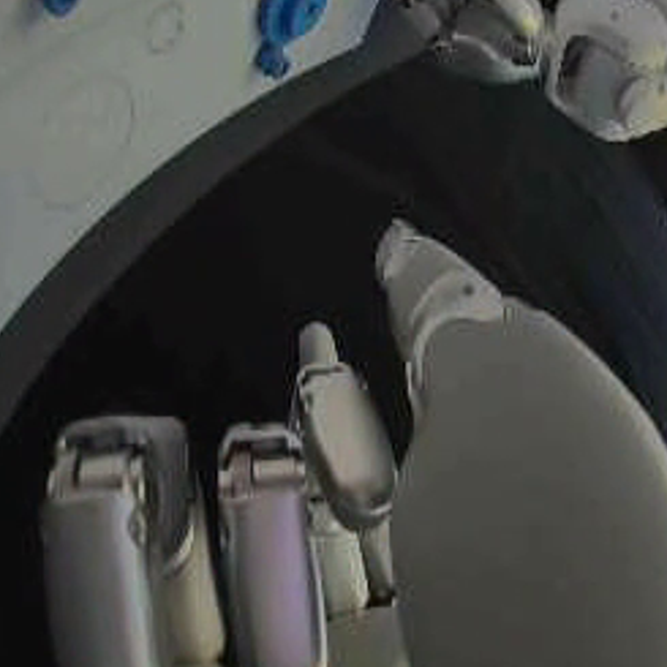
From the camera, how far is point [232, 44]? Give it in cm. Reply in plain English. Point [232, 44] has a depth from the camera of 22.2cm.
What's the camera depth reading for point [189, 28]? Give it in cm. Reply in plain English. Seen from the camera, point [189, 28] lies at a depth of 18.1cm.
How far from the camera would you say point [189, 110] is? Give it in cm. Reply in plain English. Point [189, 110] lies at roughly 23.4cm from the camera.
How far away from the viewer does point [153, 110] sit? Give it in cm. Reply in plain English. Looking through the camera, point [153, 110] is about 20.3cm away.
